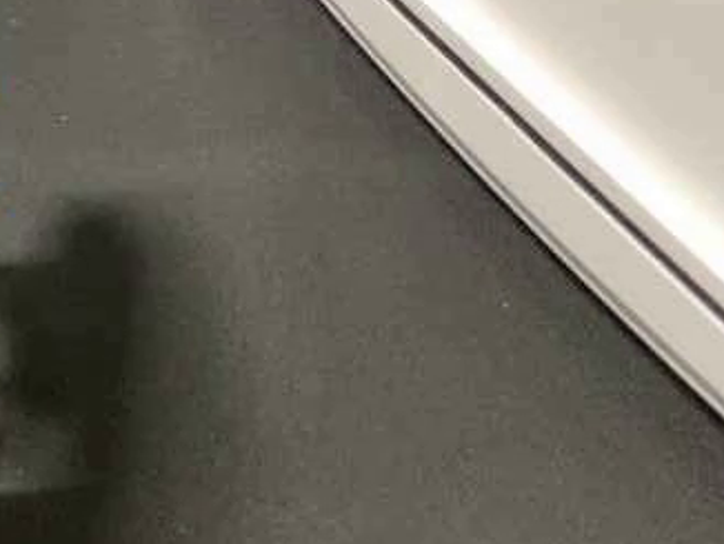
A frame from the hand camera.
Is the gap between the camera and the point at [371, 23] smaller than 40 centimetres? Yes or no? yes
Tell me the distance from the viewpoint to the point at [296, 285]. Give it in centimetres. 22.1 centimetres
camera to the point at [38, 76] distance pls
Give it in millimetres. 252 millimetres
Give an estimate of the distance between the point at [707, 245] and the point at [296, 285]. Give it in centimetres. 8.4 centimetres
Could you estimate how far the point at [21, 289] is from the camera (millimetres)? 212 millimetres
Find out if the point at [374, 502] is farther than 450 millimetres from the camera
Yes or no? no
